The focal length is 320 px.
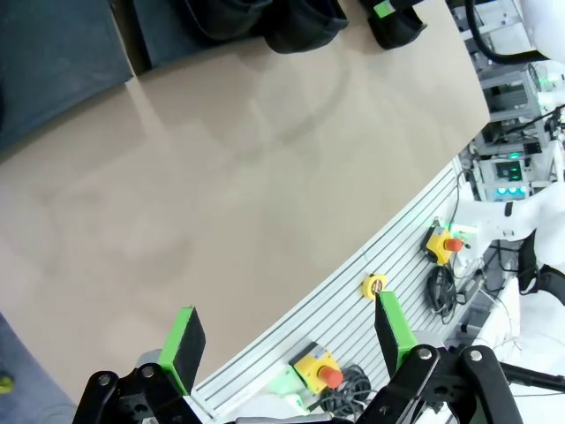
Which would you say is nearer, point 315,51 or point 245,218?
point 245,218

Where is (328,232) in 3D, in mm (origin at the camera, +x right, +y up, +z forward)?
(70, -24, 499)

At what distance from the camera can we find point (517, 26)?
2341mm

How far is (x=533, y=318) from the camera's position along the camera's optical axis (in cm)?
251.5

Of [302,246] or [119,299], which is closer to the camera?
[119,299]

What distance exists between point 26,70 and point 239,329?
41.1 cm

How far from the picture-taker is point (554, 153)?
1.912 meters

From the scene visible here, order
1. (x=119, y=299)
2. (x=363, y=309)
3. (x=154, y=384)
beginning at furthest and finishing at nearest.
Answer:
(x=363, y=309) > (x=119, y=299) > (x=154, y=384)

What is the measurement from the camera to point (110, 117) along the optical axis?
329 millimetres

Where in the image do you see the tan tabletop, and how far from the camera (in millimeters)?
[248,177], 426 millimeters

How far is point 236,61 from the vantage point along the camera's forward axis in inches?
16.12

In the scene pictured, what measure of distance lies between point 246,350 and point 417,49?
754 mm

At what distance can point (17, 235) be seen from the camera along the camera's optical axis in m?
0.273

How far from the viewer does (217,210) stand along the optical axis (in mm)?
405

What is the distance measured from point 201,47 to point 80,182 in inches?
8.15

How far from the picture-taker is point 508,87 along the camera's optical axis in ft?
7.424

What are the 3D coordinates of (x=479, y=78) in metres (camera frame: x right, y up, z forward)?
(1.667, 1.185, 2.190)

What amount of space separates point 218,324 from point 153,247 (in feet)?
0.443
